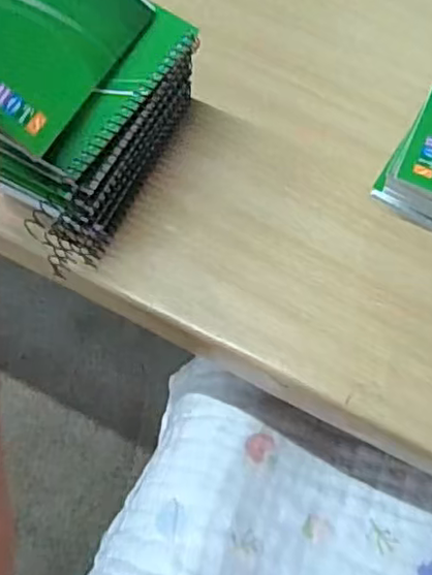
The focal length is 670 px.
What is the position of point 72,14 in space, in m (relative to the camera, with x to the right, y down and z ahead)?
(-0.083, -0.159, 0.389)

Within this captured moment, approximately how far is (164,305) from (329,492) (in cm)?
25.0

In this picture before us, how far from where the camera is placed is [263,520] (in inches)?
21.71

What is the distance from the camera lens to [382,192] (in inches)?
18.85

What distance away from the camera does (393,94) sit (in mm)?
515

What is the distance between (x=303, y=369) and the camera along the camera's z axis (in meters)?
0.44

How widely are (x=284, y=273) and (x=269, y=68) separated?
176mm

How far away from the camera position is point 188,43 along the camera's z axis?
1.377ft

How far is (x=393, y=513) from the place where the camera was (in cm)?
57.3

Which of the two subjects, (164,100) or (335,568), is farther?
(335,568)

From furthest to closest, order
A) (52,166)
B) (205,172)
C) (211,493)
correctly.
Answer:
1. (211,493)
2. (205,172)
3. (52,166)

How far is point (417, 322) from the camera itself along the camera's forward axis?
1.475ft

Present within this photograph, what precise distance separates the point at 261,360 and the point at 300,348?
27 mm

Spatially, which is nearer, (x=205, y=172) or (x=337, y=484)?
(x=205, y=172)

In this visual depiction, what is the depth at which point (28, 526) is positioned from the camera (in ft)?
4.21

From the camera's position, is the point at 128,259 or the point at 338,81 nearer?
the point at 128,259

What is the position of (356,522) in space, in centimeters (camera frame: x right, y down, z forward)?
(12.0, 20.1, 57.0)

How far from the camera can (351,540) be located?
1.840 feet

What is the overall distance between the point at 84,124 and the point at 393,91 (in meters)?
0.26

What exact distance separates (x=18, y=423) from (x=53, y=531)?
21.6 cm

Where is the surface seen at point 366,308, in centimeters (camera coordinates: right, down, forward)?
(10.2, 1.4, 45.2)

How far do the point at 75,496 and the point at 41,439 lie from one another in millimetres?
130

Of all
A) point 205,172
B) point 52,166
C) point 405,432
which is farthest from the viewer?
point 205,172
